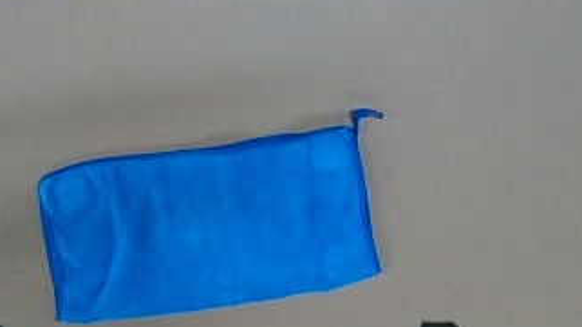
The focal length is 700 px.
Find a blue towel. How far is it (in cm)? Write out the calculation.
Position in the image: (259, 219)
Edge pixels: (47, 247), (365, 196)
Span in pixels = √((365 - 47)² + (247 - 196)²) = 322 px
Real span ≈ 28.8 cm
Depth = focal length · real span / span in pixels = 700 · 28.8 / 322 = 62.6 cm
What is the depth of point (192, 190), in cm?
62.2
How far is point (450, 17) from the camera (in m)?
0.60
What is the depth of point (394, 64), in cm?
60.5
